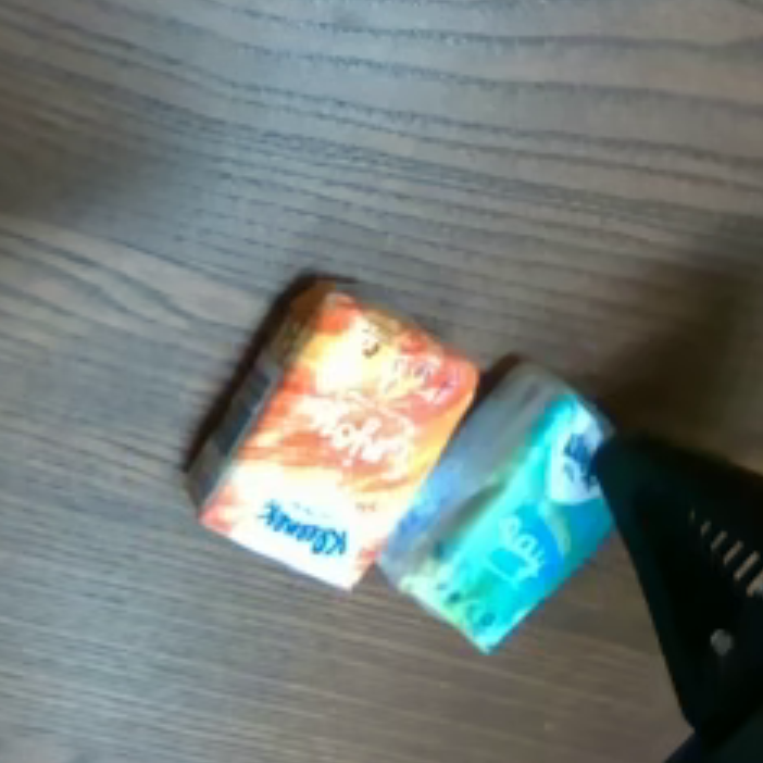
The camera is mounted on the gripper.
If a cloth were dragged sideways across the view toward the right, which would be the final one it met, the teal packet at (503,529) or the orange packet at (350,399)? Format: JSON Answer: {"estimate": "the teal packet"}
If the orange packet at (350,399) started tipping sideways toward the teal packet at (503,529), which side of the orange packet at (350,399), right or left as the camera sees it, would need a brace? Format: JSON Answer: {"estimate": "right"}
